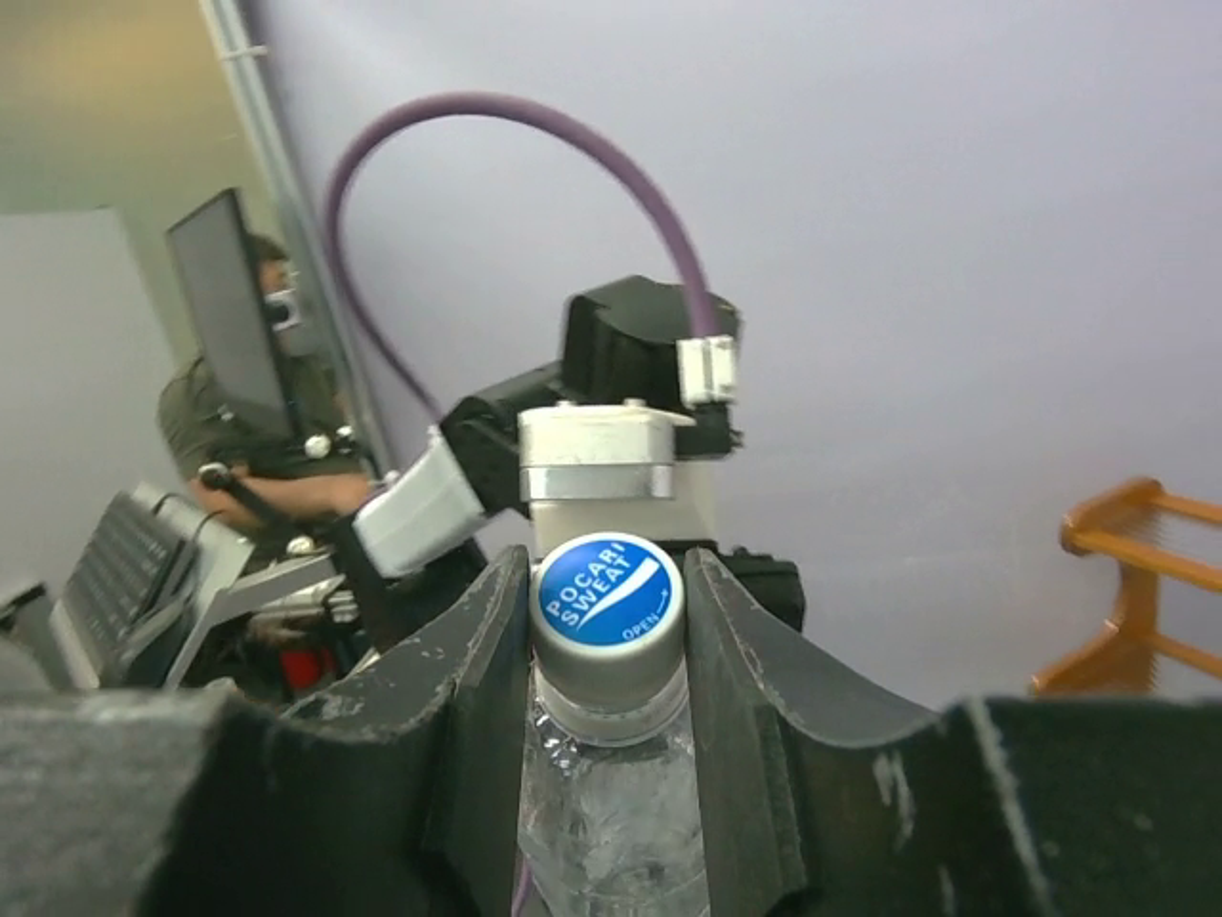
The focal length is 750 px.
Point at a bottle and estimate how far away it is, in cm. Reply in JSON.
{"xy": [587, 702], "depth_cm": 13.4}
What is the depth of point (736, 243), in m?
0.671
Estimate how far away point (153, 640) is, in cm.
58.8
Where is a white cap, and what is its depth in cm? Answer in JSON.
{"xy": [608, 587], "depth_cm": 13.3}
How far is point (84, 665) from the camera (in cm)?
70.1
